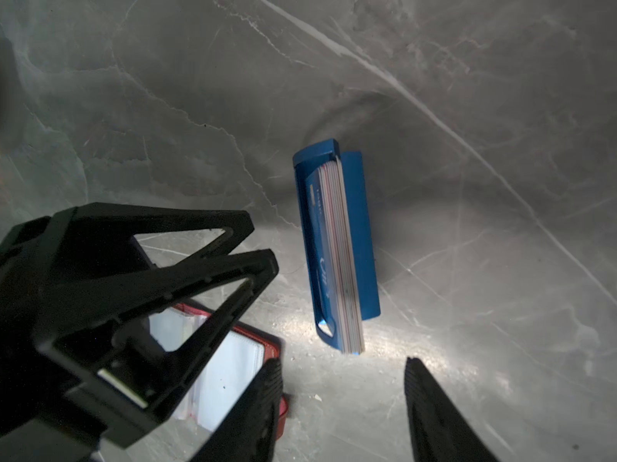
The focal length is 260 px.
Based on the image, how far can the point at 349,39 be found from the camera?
0.523ft

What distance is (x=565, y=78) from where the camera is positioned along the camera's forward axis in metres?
0.114

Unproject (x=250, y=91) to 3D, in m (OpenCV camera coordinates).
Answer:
(-0.042, -0.098, 0.197)

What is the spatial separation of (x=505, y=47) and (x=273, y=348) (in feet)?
0.790

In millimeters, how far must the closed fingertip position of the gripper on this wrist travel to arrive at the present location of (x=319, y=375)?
123

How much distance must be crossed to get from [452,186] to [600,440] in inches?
6.11

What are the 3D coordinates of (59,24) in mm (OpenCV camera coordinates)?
(-245, -193, 285)

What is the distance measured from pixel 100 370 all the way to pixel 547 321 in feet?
0.683

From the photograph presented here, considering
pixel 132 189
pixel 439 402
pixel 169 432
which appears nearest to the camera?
pixel 439 402

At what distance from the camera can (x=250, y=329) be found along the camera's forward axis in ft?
0.750

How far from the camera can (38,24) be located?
300 millimetres

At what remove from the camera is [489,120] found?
13.1 centimetres

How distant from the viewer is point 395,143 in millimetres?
156

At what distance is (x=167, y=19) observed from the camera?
22.3cm

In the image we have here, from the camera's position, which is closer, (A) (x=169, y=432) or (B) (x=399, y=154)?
(B) (x=399, y=154)

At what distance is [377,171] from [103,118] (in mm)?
274

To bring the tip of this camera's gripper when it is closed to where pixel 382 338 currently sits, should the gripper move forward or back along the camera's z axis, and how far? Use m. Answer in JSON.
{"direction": "forward", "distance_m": 0.081}

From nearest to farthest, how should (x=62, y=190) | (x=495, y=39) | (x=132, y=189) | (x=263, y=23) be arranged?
(x=495, y=39)
(x=263, y=23)
(x=132, y=189)
(x=62, y=190)

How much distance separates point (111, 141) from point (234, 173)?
150 millimetres

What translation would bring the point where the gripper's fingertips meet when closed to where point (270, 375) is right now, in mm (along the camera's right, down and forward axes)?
(-22, -4, -8)

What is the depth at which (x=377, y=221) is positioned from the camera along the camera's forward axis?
6.57 inches

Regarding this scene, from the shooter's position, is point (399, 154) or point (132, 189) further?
point (132, 189)

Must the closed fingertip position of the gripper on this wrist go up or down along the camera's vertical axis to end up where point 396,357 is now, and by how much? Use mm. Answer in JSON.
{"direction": "down", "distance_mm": 33}

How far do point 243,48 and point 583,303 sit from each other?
0.866 ft

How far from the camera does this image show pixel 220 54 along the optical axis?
8.05 inches

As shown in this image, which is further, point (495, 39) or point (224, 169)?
point (224, 169)

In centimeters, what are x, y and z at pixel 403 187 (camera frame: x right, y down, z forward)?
(6.1, -2.6, 15.7)
